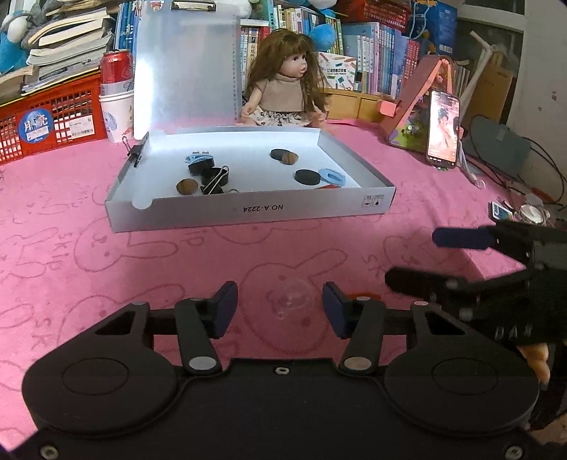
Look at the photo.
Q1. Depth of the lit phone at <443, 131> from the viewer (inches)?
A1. About 18.1 in.

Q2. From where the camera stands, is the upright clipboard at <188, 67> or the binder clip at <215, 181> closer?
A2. The binder clip.

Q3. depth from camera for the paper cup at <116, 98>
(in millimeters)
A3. About 374 mm.

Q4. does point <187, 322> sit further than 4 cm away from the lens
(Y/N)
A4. Y.

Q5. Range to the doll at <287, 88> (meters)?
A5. About 0.504 m.

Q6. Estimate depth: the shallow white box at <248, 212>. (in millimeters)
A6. About 242 mm.

